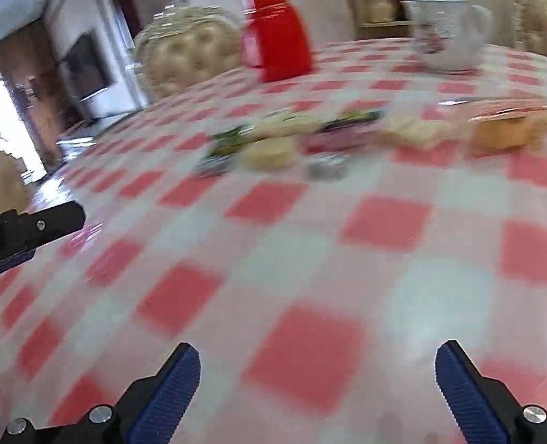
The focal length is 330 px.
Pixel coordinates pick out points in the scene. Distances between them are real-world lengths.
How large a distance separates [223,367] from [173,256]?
125 millimetres

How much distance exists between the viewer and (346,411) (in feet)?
0.432

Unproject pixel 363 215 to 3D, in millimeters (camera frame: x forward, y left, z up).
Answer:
(240, -66, 5)

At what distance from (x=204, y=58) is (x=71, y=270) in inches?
49.97

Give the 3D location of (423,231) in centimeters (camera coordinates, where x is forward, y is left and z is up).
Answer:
(20.8, -10.1, -0.5)

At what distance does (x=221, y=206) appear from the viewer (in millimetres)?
310

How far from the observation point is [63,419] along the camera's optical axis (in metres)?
0.165

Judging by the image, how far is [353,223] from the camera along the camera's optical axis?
9.33 inches

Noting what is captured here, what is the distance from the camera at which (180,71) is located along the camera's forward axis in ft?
4.241

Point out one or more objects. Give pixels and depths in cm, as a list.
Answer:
- orange packet (510, 124): 23.8 cm

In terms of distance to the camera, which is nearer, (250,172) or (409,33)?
(250,172)

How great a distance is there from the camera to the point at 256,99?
0.604m

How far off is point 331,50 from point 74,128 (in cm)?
460.8

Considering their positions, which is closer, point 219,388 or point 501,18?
point 219,388

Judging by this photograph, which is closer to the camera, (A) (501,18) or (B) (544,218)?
(B) (544,218)

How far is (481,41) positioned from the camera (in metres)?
0.424

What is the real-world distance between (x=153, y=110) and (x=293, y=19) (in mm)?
455

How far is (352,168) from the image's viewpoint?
0.298 m
